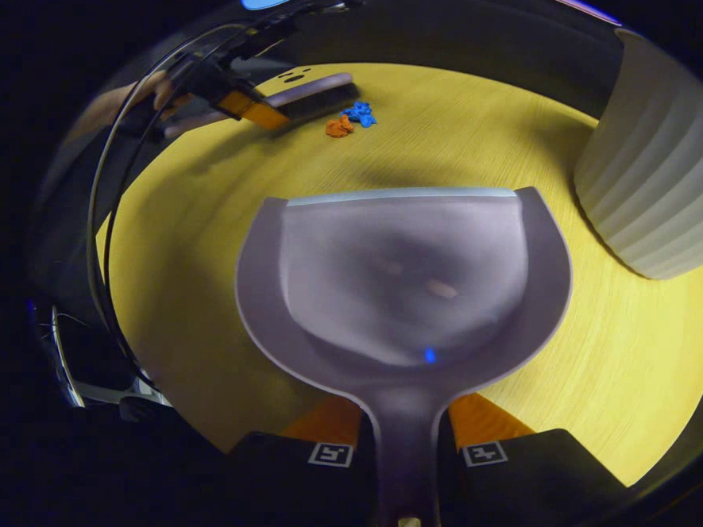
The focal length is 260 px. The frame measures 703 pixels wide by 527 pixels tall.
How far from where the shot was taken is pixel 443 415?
0.283 ft

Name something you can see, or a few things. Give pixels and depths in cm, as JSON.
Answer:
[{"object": "pale lilac dustpan", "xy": [403, 280], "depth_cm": 15.7}]

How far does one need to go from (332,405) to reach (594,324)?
196 mm

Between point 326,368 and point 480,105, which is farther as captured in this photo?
point 480,105

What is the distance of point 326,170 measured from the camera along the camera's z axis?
0.834 feet

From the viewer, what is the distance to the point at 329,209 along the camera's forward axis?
0.179 m

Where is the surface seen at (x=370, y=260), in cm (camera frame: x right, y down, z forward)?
(1.2, -0.2, 16.6)

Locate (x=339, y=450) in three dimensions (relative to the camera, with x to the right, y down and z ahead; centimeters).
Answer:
(-0.9, 7.0, 6.4)

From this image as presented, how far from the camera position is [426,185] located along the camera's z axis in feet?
0.712

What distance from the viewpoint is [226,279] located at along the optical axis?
0.224 metres

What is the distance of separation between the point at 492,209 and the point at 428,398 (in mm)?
142

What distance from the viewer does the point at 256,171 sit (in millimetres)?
286

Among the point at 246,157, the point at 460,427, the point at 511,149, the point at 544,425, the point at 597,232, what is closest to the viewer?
the point at 460,427

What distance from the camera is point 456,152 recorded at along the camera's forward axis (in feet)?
0.753

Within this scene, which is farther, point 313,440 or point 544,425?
point 544,425

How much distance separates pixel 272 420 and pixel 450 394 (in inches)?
5.69

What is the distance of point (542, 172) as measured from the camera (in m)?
0.196

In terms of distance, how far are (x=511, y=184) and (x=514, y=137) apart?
0.336ft
